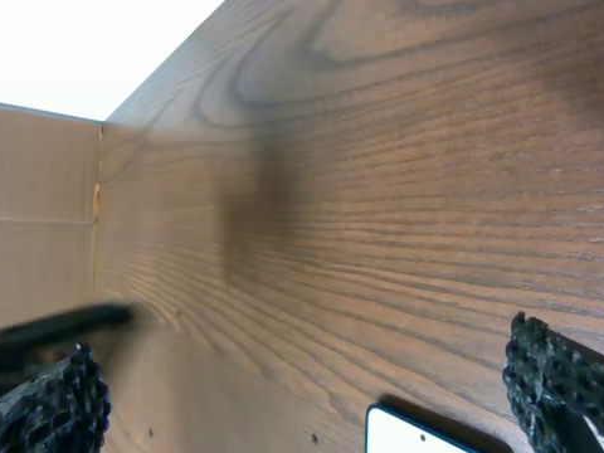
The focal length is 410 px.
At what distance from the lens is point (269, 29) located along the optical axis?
33.8 centimetres

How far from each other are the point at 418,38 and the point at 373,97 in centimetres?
3.9

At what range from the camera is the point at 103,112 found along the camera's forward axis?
0.797 meters

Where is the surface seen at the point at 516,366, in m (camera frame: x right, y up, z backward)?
(0.047, -0.031, -0.091)

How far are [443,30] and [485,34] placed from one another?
2.4cm

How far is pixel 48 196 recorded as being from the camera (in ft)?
2.662

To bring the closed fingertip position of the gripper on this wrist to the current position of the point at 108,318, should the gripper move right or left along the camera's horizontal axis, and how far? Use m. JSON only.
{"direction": "left", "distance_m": 0.116}

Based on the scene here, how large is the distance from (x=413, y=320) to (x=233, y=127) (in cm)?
25.2

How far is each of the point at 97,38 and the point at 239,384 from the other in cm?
45.6

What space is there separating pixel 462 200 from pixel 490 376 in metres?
0.079

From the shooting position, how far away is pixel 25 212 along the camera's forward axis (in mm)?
790

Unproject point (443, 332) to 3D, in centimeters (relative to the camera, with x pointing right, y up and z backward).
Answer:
(6.8, -5.1, -19.8)

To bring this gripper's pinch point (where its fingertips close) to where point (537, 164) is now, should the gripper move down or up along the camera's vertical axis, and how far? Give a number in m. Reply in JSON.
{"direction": "up", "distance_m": 0.060}

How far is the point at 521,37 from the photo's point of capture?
0.575 feet

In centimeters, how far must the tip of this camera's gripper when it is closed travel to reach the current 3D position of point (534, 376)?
5.1

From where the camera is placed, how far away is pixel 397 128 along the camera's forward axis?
0.227m

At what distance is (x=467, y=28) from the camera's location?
0.196 m

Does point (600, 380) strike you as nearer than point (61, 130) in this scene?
Yes

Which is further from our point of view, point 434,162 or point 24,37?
point 24,37

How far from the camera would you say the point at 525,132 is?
172 millimetres

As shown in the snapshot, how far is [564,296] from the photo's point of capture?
158 millimetres

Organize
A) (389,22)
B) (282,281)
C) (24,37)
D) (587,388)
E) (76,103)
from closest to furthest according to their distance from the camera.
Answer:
(587,388)
(389,22)
(282,281)
(24,37)
(76,103)

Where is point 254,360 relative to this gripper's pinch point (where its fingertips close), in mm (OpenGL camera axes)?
(-36, -75, -236)

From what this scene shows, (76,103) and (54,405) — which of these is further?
(76,103)

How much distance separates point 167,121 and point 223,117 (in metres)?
0.165

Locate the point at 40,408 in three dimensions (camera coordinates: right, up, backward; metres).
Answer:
(-0.046, -0.032, -0.070)

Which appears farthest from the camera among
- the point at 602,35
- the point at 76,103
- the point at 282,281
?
the point at 76,103
